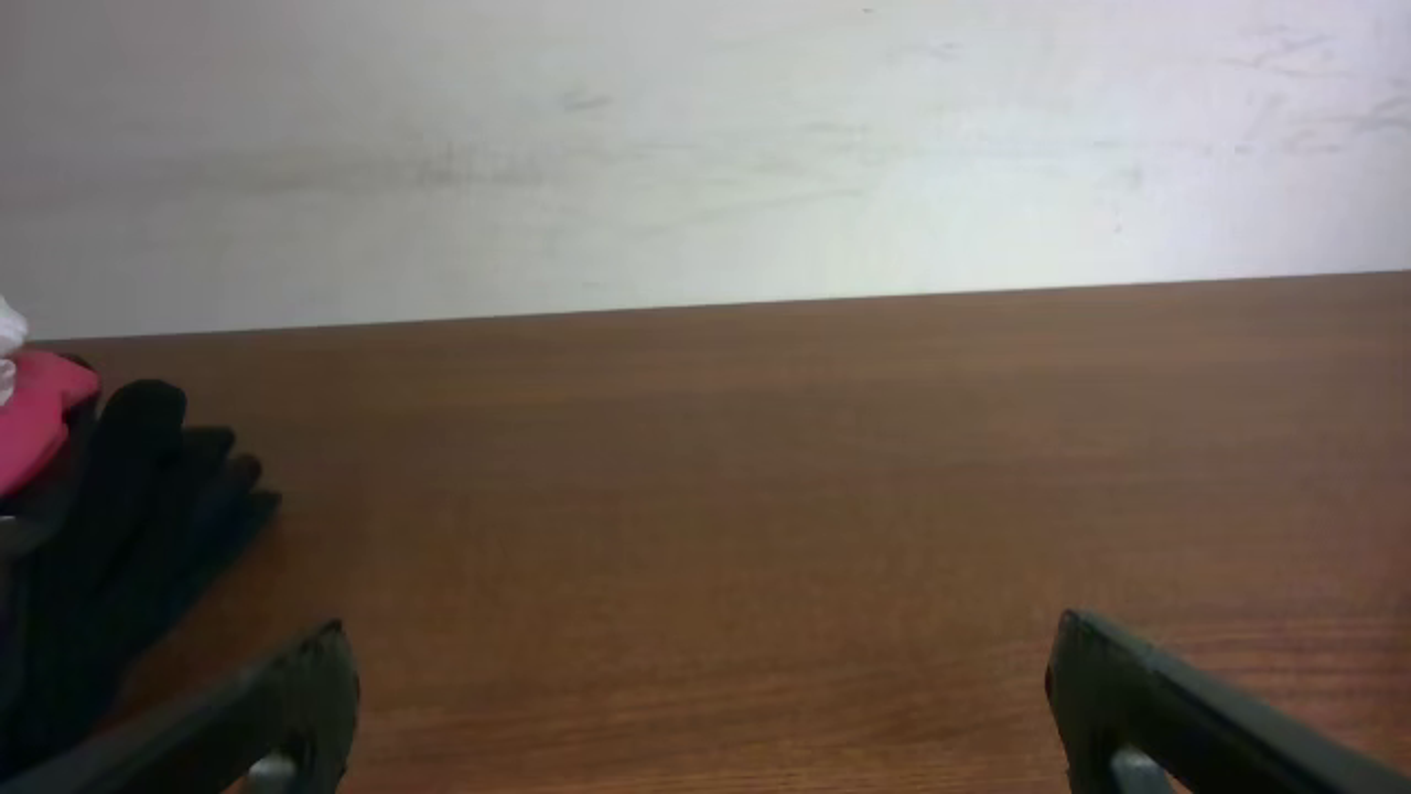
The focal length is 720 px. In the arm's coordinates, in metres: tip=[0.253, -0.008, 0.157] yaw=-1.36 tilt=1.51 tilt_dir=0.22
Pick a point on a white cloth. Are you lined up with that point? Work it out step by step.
White cloth: pixel (12, 320)
Spot straight below the gripper: below the image
Offset right in the image ≈ -0.291 m
Offset up in the image ≈ 0.203 m
Image right, in the arm's axes = (cos(yaw), sin(yaw)) = (cos(-1.36), sin(-1.36)) = (0.209, -0.978)
Image up, in the arm's axes = (-sin(yaw), cos(yaw)) = (0.978, 0.209)
Move = offset right × image right + offset up × image up = -0.291 × (0.209, -0.978) + 0.203 × (0.978, 0.209) = (0.138, 0.327) m
New position = tip + move = (0.253, -0.008) + (0.138, 0.327) = (0.391, 0.319) m
Distance to move = √(0.138² + 0.327²) = 0.355 m
Lined up (within 0.02 m)? 0.355 ≥ 0.02, so no
